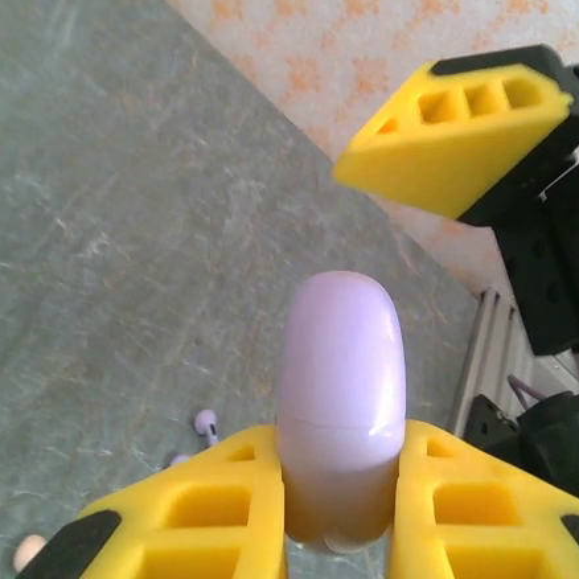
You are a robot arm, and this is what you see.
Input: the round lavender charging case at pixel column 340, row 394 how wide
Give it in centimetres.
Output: My estimate is 1.9 cm.
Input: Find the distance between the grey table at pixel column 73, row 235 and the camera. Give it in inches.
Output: About 14.8 in.
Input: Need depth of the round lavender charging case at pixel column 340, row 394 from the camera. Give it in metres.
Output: It's 0.073 m away.
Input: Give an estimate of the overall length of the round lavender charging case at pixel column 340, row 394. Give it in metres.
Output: 0.043 m end to end.
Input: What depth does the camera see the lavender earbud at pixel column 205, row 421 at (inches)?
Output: Depth: 13.5 in.
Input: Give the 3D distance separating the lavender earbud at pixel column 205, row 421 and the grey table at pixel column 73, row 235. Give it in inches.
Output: Close to 6.5 in.
